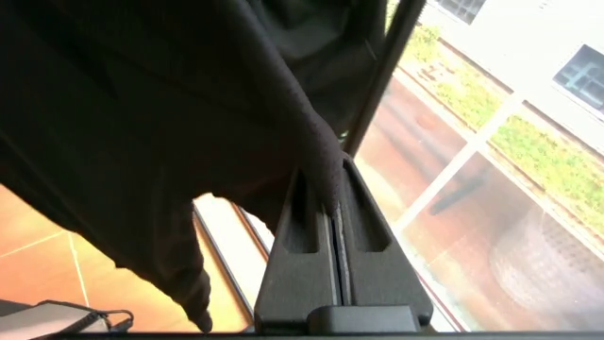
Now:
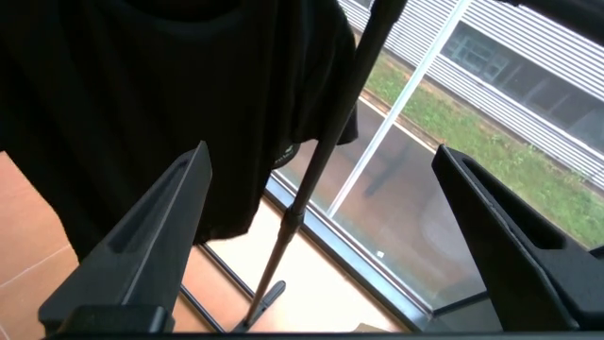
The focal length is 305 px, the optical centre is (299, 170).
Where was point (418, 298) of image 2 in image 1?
out of view
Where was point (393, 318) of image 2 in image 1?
out of view
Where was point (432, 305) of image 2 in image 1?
out of view
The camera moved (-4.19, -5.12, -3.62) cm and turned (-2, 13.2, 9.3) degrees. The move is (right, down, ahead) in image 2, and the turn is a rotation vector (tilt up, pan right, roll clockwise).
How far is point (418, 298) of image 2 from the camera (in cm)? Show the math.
In image 1: out of view, so can't triangulate
Depth by eye ≈ 125.2 cm
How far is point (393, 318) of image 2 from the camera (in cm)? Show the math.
In image 1: out of view, so can't triangulate
Depth by eye ≈ 119.3 cm
